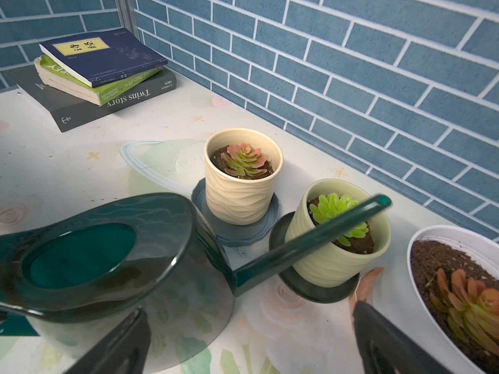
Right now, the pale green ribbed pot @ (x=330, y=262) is 164 millimeters from the gripper tips.
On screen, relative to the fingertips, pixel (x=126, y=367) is lower.
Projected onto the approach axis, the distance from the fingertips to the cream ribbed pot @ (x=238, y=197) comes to 173 millimeters.
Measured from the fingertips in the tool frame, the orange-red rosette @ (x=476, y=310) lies 195 millimeters right, 76 millimeters down and 58 millimeters forward.
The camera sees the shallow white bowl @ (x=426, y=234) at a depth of 220 millimeters.
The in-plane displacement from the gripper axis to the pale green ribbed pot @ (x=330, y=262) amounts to 90 millimeters right and 78 millimeters down.
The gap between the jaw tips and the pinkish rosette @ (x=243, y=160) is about 212 millimeters.
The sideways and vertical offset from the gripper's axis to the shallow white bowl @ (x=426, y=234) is 187 millimeters right and 46 millimeters down.
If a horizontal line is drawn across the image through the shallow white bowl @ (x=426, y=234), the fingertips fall below it.
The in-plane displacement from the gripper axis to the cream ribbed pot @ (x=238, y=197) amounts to 11 millimeters left and 35 millimeters down.
